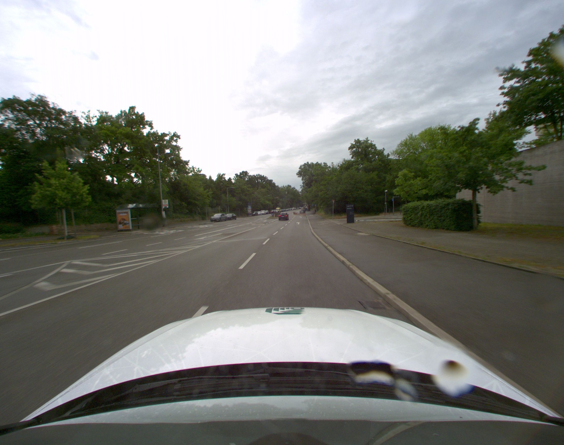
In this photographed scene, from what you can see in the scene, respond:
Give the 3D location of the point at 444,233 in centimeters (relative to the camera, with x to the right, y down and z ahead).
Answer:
(823, 56, 1214)

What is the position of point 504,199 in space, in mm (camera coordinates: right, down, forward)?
(15089, -1543, 16223)

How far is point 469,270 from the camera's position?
5.50 meters

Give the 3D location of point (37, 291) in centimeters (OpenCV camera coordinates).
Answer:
(-524, 147, 516)

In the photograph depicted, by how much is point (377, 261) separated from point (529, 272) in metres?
3.13

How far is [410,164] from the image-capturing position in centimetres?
4011

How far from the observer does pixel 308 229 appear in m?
23.7

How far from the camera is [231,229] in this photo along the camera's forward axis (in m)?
25.9

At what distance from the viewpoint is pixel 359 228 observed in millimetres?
19445

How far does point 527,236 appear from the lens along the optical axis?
9580mm

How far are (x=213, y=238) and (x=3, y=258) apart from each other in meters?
9.54

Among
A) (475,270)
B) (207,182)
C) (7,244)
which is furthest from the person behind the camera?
(207,182)

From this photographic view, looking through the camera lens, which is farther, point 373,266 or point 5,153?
point 5,153

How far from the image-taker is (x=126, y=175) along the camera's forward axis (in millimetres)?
29313

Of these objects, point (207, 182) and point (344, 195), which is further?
point (207, 182)

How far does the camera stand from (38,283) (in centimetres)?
573

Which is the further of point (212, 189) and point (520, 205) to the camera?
point (212, 189)

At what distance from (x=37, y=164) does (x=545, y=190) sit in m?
38.4

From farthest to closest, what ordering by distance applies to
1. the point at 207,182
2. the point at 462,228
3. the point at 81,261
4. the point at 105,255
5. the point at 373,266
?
the point at 207,182, the point at 462,228, the point at 105,255, the point at 81,261, the point at 373,266

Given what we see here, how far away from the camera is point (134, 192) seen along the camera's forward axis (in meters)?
36.4

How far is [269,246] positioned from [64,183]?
15202mm

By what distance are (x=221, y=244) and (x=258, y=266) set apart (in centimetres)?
603

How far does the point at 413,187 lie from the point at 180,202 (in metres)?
39.6
